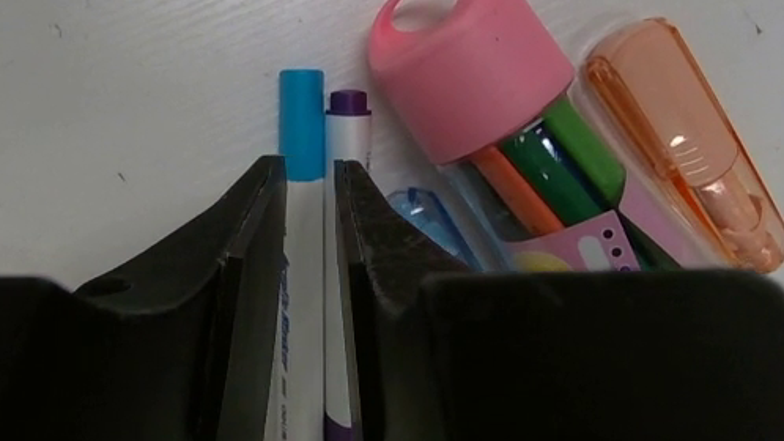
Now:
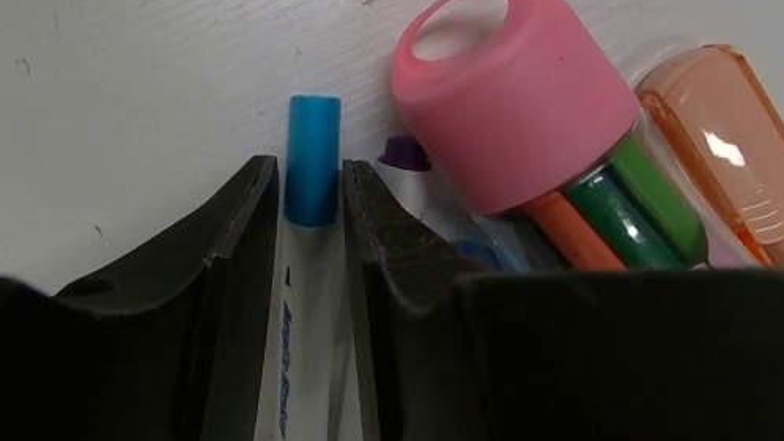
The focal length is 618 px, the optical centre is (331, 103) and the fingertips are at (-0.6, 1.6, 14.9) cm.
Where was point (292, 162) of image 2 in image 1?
[284, 122]
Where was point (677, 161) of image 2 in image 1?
[614, 116]
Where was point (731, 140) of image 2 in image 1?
[665, 98]
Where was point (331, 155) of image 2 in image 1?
[317, 117]
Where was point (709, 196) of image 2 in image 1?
[646, 144]
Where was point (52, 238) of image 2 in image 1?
[80, 185]
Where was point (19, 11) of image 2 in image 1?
out of view
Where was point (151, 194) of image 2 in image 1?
[169, 145]
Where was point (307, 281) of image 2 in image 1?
[300, 224]
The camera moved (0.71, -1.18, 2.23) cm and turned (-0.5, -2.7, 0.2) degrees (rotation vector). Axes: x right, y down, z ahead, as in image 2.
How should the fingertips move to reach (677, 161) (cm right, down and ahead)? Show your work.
In image 1: (614, 116)
Lens distortion: small
With the camera's turn undone = (614, 116) rotated by (0.5, 2.7, -0.2) degrees = (650, 110)
Parallax in y = 110 - 161 = -51 px
Pixels from centre = 110 - 103 = 7 px
Depth = (focal length * move down - pixels from centre * move ahead) / parallax = (618 * (-1.18) - 7 * 2.23) / (-51) = (-729.24 - 15.61) / (-51) = -744.85 / (-51) = 14.6 cm
Right of the camera = (x - centre x) * depth / focal length = (677 - 331) * 14.6 / 618 = 8.2 cm
Down from the camera = (y - centre y) * depth / focal length = (161 - 103) * 14.6 / 618 = 1.4 cm
From the fingertips = (right, down, depth) - fingertips = (8.2, 1.4, 14.6) - (-0.6, 1.6, 14.9) = (8.8, -0.2, -0.3) cm
Between the fingers? no
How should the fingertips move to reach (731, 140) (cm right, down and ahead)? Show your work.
In image 1: (665, 98)
Lens distortion: small
With the camera's turn undone = (665, 98) rotated by (0.5, 2.7, -0.2) degrees = (704, 91)
Parallax in y = 91 - 140 = -49 px
Pixels from centre = 91 - 103 = -12 px
Depth = (focal length * move down - pixels from centre * move ahead) / parallax = (618 * (-1.18) - (-12) * 2.23) / (-49) = (-729.24 - (-26.76)) / (-49) = -702.48 / (-49) = 14.3 cm
Right of the camera: about 9.4 cm
Down from the camera: about 0.9 cm
From the fingertips = (right, down, depth) - fingertips = (9.4, 0.9, 14.3) - (-0.6, 1.6, 14.9) = (10.0, -0.7, -0.6) cm
Between the fingers? no
